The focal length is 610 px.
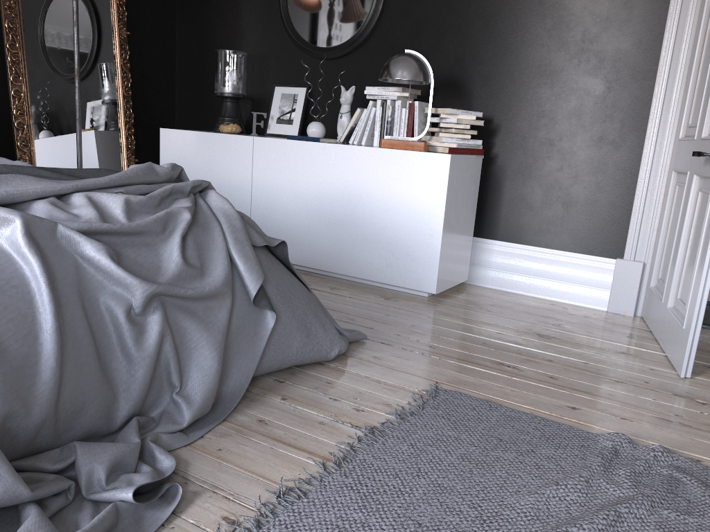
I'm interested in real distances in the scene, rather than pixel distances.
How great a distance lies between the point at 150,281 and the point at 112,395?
1.23 ft

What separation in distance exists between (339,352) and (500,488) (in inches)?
40.7

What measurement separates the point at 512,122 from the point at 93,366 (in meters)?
3.12

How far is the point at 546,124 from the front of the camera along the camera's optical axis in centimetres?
389

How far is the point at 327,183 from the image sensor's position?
4018 millimetres

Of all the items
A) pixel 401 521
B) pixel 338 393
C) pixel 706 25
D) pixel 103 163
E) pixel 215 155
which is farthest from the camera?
pixel 103 163

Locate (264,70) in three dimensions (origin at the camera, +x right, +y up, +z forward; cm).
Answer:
(-72, 167, 493)

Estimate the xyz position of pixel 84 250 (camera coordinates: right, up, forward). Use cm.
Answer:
(-80, 8, 182)

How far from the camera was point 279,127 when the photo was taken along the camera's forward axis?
4821 mm

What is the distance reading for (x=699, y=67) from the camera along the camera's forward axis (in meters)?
3.25

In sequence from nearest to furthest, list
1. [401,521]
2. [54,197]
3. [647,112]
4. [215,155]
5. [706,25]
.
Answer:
[401,521] < [54,197] < [706,25] < [647,112] < [215,155]

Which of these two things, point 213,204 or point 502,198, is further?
point 502,198

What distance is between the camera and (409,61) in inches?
142

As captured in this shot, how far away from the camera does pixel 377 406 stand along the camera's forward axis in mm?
2245

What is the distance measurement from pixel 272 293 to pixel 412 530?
1127 millimetres

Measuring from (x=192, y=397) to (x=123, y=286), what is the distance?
0.42 meters

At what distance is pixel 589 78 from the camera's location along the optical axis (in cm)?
372

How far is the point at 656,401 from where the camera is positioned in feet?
8.20

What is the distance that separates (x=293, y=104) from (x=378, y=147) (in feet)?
3.53

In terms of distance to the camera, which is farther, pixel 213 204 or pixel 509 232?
pixel 509 232

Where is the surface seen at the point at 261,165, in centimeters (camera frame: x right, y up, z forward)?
(-65, 79, 427)

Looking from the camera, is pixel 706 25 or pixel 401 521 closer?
pixel 401 521

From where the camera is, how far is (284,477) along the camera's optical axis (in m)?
1.75
